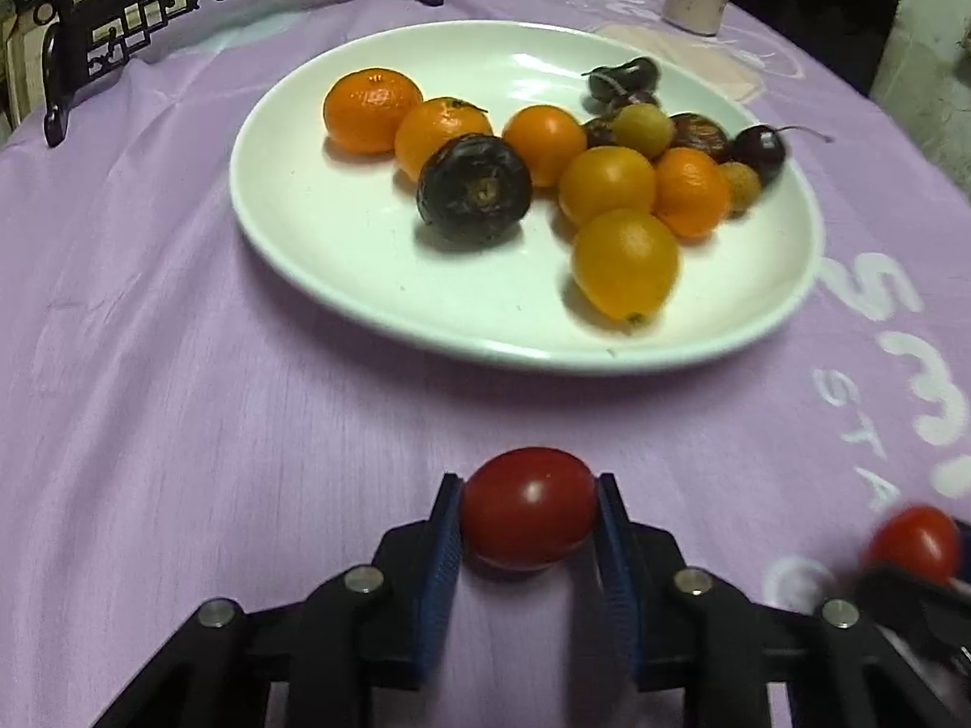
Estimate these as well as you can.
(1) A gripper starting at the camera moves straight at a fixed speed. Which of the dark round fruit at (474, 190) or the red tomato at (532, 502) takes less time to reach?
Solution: The red tomato.
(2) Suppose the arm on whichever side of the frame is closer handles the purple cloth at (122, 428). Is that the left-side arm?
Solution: Yes.
